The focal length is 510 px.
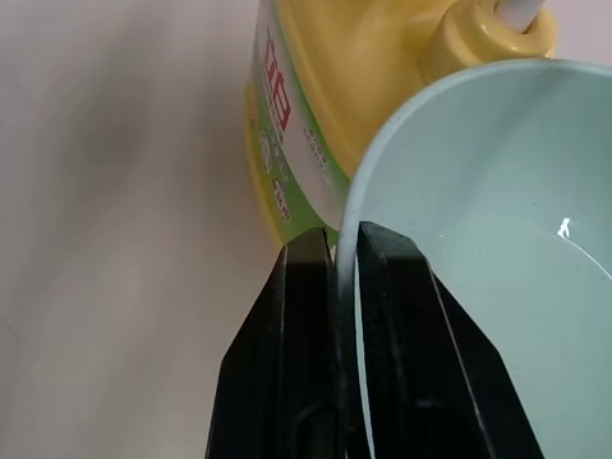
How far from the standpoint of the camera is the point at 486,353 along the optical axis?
0.07 metres

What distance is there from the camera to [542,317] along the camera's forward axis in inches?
5.24

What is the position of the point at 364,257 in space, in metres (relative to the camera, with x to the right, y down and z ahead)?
(0.010, 0.005, 0.083)

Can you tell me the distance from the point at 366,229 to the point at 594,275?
9.0 centimetres

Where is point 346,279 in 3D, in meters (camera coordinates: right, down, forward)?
(0.007, 0.008, 0.085)

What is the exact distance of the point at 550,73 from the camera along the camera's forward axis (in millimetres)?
114

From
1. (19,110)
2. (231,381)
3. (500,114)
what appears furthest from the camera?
(19,110)

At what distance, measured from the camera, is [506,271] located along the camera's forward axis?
0.14m

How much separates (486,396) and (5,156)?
0.954 feet

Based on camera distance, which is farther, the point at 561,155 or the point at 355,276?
the point at 561,155

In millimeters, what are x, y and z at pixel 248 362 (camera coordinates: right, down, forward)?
(-7, 17, 67)

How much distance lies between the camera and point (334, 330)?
0.221 ft

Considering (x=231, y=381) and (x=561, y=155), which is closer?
(x=231, y=381)

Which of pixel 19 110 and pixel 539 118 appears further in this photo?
pixel 19 110

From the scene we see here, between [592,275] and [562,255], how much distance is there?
10 millimetres

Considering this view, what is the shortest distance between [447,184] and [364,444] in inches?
2.92

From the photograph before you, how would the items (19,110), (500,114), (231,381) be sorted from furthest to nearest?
(19,110) > (500,114) > (231,381)

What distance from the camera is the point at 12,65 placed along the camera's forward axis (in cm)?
30.0

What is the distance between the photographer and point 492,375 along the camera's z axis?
0.209 ft

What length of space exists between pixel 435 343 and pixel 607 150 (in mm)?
98

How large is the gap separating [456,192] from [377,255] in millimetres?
62

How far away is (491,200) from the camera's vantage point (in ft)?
0.45

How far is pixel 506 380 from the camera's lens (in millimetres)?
63
